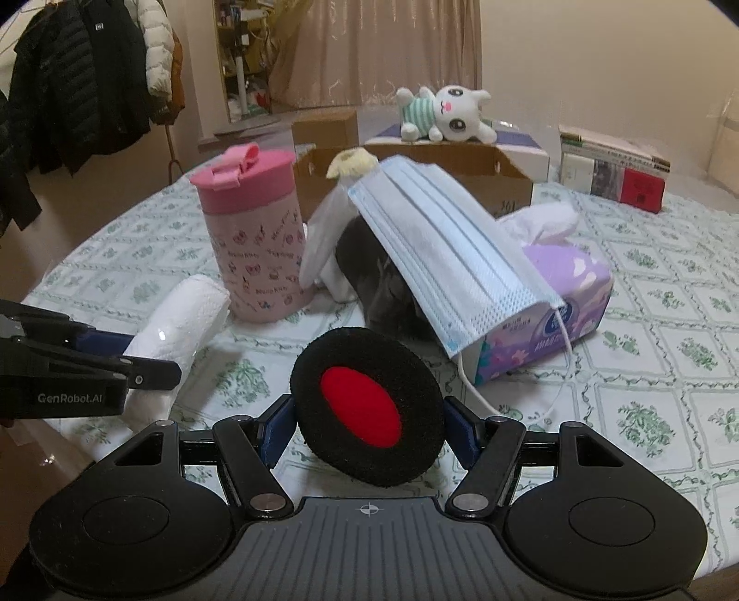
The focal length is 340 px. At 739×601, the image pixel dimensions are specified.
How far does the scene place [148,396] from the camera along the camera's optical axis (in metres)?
0.17

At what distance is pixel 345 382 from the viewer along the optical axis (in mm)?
141

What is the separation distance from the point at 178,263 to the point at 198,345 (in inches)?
9.51

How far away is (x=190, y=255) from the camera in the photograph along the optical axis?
16.19 inches

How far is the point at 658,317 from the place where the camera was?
0.26m

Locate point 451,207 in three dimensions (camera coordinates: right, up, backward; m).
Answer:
(0.053, 0.072, -0.208)

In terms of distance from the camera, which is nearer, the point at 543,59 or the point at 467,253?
the point at 467,253

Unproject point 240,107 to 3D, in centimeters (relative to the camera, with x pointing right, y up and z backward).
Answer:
(-76.9, 127.8, -169.8)

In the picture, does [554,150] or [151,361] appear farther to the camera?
[554,150]

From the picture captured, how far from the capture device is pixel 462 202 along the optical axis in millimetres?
216

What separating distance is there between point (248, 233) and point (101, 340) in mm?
137

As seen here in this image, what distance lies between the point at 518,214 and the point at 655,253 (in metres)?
0.29

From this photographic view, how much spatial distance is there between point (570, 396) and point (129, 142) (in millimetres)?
1429

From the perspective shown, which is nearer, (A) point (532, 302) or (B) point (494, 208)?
(A) point (532, 302)

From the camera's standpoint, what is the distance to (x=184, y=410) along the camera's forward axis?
226 millimetres

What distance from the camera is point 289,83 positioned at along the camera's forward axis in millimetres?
1928

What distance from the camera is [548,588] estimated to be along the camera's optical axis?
0.111 ft

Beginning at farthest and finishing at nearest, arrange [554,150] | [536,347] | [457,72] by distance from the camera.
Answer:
[457,72] > [554,150] > [536,347]

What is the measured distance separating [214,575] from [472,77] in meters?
2.22

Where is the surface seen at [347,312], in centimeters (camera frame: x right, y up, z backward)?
(-1.8, 0.7, -30.0)

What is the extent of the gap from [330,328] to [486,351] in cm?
13.5

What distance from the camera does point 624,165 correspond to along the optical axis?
0.47 meters

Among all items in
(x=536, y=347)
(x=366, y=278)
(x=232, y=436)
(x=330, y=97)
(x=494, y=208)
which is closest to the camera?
(x=232, y=436)
